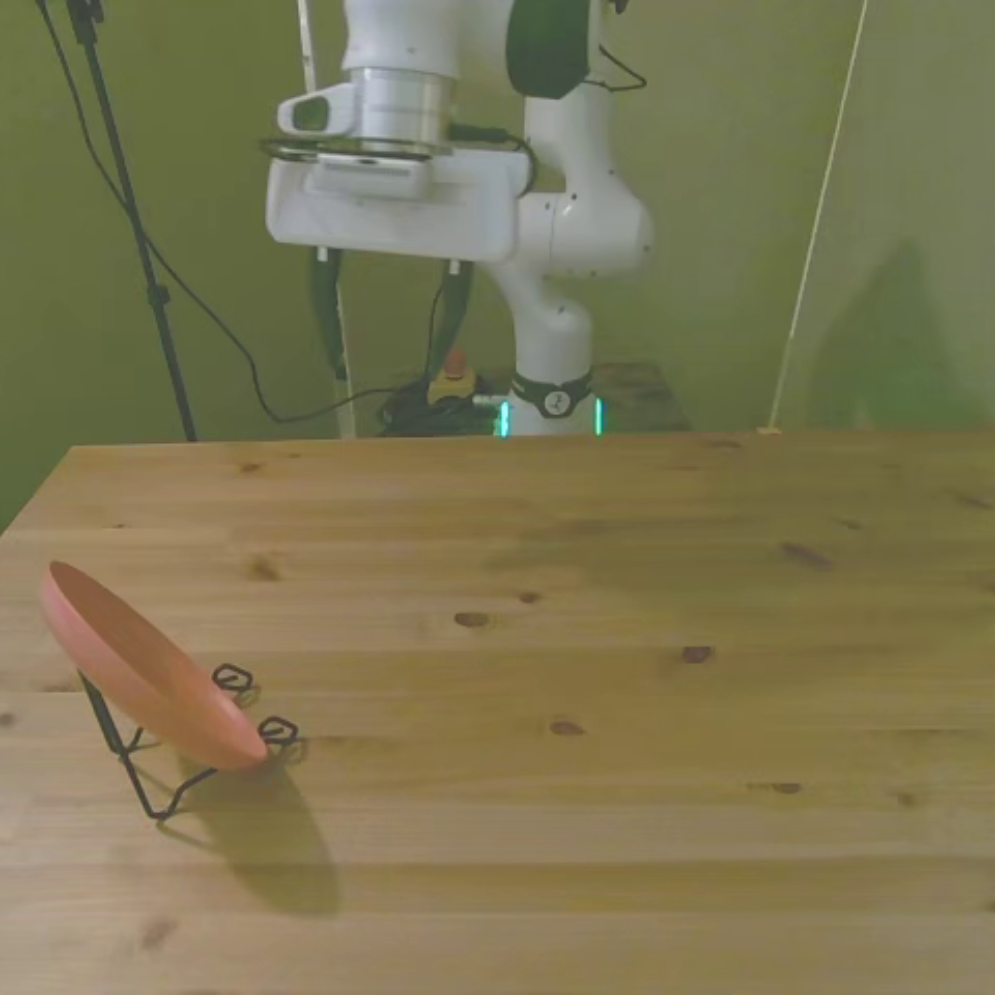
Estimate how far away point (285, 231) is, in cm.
64.0
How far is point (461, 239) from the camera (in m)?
0.609
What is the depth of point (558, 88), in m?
0.634
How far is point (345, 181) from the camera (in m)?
0.618
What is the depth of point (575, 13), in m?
0.593
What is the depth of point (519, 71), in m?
0.622
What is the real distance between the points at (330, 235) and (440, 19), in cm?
16.8
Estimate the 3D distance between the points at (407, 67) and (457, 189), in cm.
8.8
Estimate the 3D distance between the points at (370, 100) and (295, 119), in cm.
6.3
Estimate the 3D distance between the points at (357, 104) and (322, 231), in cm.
9.7
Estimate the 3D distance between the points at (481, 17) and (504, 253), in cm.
17.7
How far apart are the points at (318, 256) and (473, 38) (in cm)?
20.1
